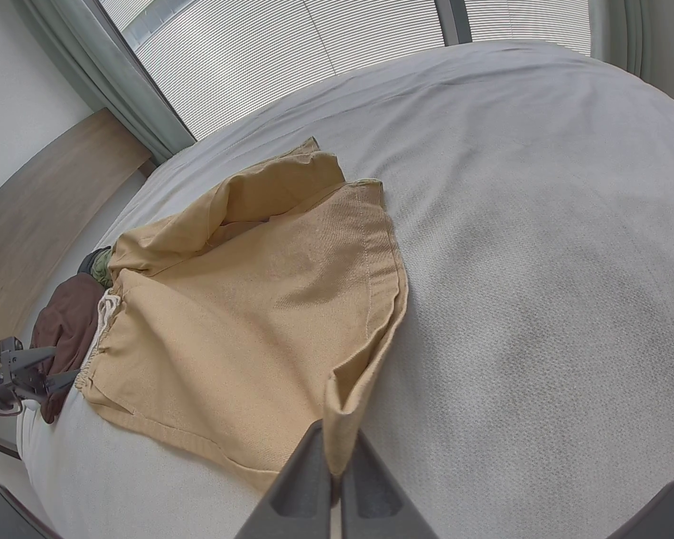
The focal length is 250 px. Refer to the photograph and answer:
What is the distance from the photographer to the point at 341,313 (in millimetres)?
147

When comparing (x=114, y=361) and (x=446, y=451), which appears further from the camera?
(x=114, y=361)

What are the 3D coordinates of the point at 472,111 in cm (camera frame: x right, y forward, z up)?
(18.4, 28.3, 21.9)

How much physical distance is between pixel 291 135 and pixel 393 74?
14.62 inches

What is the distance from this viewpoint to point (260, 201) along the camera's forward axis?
0.748 feet

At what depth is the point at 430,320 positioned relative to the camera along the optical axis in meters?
0.138

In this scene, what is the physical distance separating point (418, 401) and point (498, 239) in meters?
0.119

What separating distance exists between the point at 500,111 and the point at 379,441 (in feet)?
1.289

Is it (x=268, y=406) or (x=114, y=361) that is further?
(x=114, y=361)

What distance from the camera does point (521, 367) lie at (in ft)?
0.334

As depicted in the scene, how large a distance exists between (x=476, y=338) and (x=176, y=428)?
0.687 ft

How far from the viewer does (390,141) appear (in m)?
0.292

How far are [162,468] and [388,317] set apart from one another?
212 mm

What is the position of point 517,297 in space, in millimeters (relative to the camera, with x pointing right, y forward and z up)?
(105, 124, -14)

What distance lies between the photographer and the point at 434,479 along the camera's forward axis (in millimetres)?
87

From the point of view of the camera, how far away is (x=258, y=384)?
0.131m

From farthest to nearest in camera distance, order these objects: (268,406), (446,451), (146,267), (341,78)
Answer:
(341,78) → (146,267) → (268,406) → (446,451)

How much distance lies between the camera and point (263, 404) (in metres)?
0.121

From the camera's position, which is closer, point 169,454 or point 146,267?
point 169,454

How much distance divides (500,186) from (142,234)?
0.405m

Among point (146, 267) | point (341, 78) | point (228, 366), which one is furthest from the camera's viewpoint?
point (341, 78)

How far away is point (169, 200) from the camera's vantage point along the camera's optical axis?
1.772 feet

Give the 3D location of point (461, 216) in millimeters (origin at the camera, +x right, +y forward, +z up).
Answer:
(94, 176, 42)
